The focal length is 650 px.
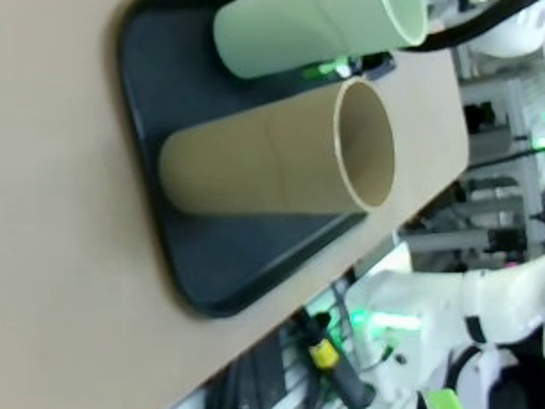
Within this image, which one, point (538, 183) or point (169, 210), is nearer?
point (169, 210)

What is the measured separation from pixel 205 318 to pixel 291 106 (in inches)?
7.63

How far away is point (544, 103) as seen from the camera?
2581 millimetres

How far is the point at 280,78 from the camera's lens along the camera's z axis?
24.50 inches

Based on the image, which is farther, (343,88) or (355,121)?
(355,121)

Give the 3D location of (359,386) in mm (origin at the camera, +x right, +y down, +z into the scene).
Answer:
(127, 259, 903)

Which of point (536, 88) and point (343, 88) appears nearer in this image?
point (343, 88)

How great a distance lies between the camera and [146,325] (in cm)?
45.9

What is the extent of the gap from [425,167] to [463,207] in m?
1.836

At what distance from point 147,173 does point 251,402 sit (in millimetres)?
398

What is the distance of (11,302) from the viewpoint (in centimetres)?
36.9

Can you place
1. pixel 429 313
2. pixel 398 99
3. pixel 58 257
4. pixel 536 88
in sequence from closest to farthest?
pixel 58 257, pixel 398 99, pixel 429 313, pixel 536 88

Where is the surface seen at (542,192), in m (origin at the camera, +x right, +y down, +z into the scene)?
(0.982, -0.035, 2.240)

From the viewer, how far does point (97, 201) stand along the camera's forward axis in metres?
0.432

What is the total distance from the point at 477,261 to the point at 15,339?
245.0cm

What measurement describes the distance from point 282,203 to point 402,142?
464mm

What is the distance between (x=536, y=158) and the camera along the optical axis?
2249 mm

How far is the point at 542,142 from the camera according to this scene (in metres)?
2.349

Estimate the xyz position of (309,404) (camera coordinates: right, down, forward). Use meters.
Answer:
(0.054, 0.278, 0.882)

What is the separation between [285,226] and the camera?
61.0 cm

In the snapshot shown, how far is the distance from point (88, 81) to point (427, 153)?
0.601 meters

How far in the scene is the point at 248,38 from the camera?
0.522 meters

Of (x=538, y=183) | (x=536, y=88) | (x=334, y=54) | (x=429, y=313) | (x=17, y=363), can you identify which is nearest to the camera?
(x=17, y=363)
